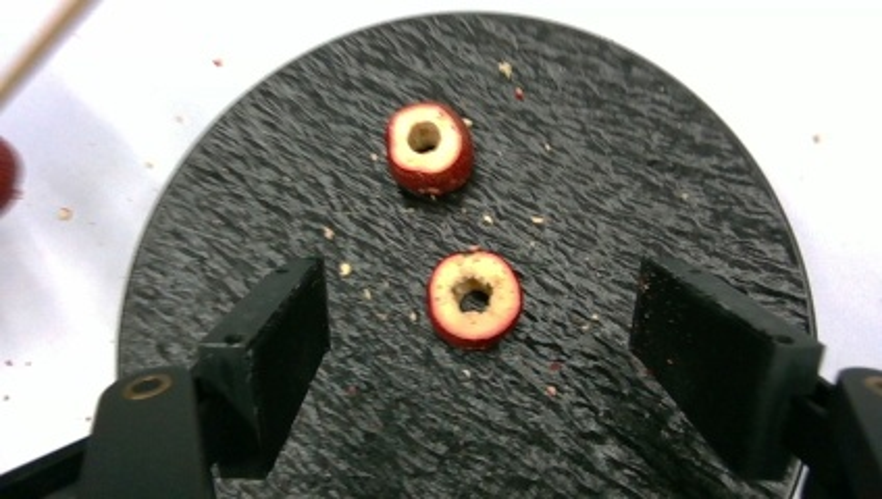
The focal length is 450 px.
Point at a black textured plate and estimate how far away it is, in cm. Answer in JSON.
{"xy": [539, 418], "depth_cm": 13.4}
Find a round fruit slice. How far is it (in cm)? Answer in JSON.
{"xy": [475, 296], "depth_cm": 13.8}
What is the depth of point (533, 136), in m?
0.16
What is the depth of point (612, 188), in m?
0.15
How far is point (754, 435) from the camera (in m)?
0.07
